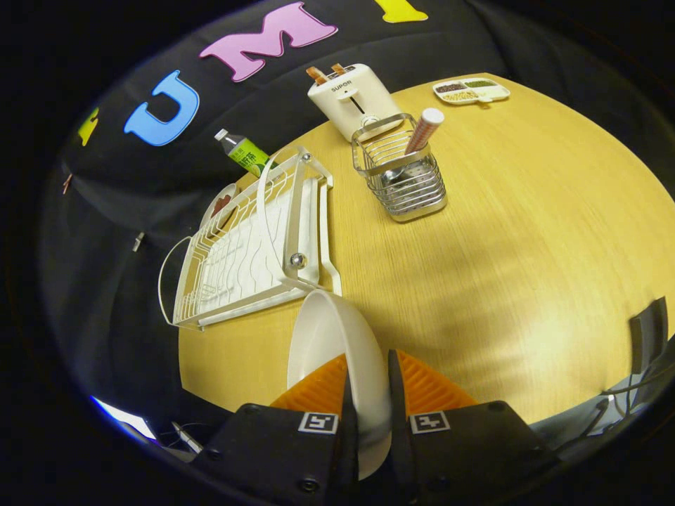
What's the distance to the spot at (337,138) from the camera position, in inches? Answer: 18.6 inches
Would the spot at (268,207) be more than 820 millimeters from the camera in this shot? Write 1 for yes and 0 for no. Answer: 0
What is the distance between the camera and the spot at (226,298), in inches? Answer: 16.1 inches
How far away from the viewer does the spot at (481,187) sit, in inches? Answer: 8.3 inches
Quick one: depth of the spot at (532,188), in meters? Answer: 0.172 meters
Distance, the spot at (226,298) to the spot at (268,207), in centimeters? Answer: 22.2 centimeters
